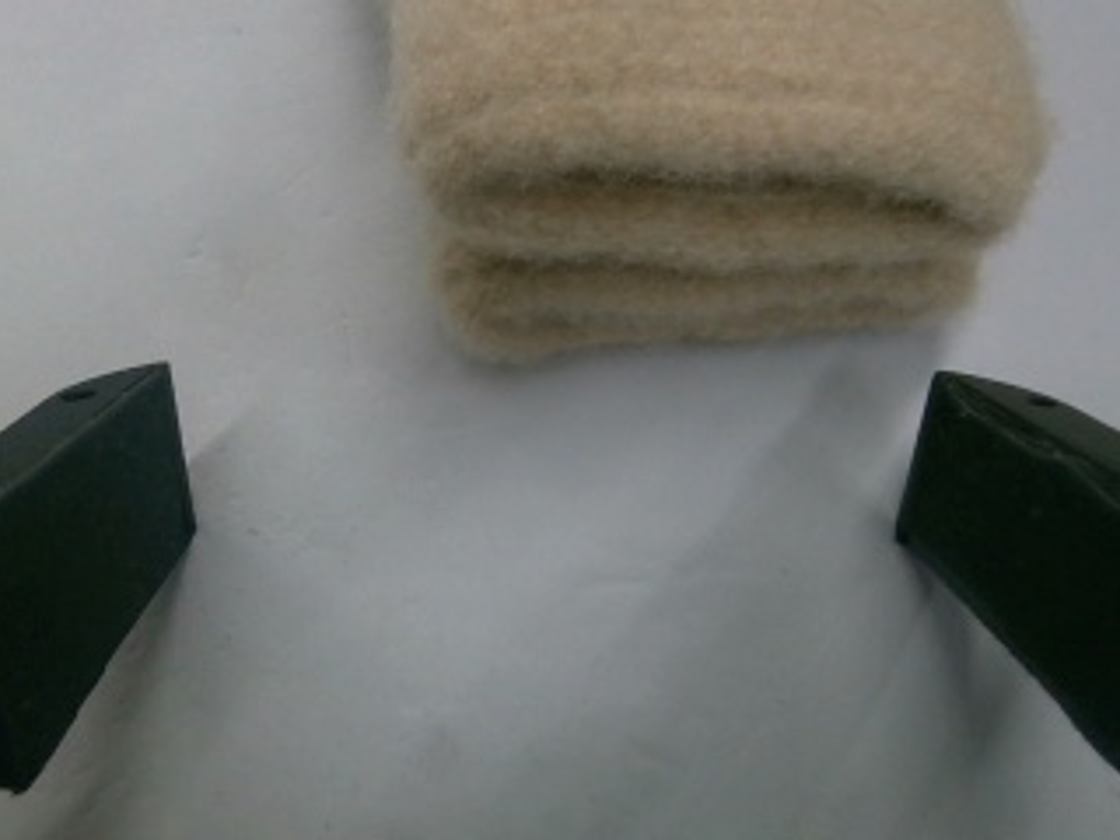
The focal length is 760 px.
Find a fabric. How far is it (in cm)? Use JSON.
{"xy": [722, 169], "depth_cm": 7.1}
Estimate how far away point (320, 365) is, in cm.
10.6
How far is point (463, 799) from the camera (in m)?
0.085
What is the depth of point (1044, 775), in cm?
8.7
